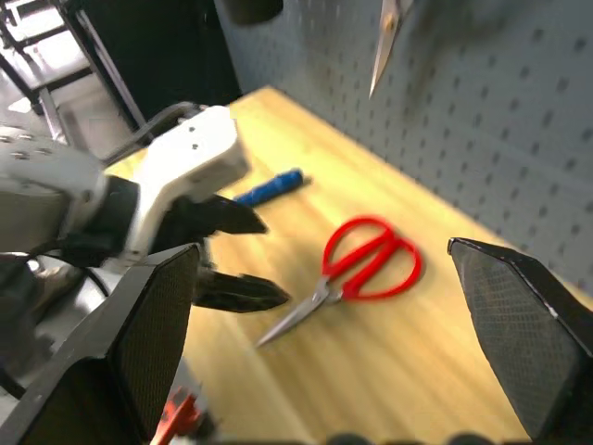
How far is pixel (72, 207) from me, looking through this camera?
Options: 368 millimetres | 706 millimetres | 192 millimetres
192 millimetres

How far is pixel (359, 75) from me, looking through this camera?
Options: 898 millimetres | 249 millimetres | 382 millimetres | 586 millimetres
382 millimetres

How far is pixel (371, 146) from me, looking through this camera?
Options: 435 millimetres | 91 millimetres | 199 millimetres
435 millimetres

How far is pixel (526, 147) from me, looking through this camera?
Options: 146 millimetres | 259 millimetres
259 millimetres

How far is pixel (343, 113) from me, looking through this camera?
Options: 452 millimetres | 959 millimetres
452 millimetres

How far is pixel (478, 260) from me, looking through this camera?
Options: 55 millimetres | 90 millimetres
90 millimetres

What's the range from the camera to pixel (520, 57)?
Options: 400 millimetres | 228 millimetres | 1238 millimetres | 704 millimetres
228 millimetres

